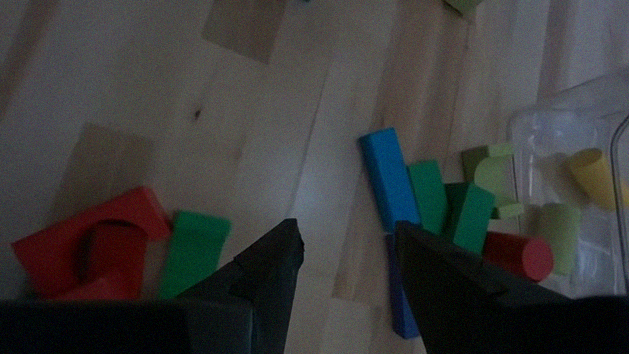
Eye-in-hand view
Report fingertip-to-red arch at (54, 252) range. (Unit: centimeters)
14.1

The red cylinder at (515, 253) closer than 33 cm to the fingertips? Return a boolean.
true

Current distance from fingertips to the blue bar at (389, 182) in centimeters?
13.0

